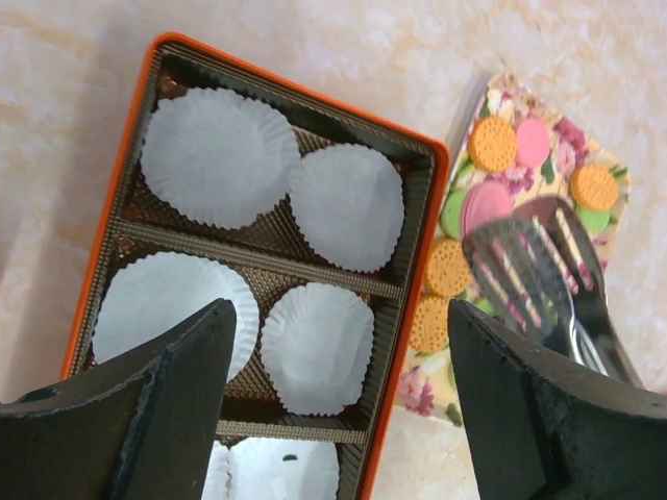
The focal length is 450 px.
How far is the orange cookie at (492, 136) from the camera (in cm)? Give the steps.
Physical span ≈ 4.8 cm
Edges: (492, 116), (492, 173)
Apparent span = 173 - 116 = 57 px
Distance = focal length · physical span / apparent span = 450 · 4.8 / 57 = 37.9 cm
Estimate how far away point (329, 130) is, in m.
0.313
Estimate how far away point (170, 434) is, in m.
0.094
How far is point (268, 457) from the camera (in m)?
0.329
